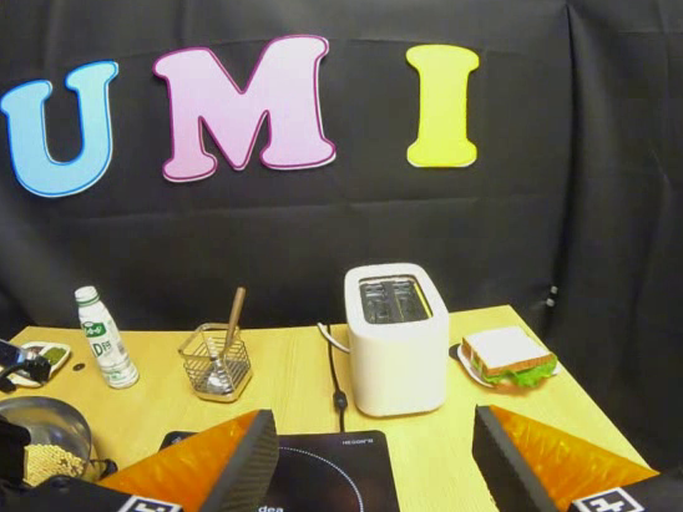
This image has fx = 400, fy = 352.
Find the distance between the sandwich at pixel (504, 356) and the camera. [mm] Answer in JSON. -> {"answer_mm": 540}
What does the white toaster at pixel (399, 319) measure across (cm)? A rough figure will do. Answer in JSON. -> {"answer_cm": 12}
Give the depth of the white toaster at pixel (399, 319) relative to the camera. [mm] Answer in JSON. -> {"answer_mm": 492}
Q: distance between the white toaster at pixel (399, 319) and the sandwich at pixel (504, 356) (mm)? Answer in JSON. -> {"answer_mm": 184}
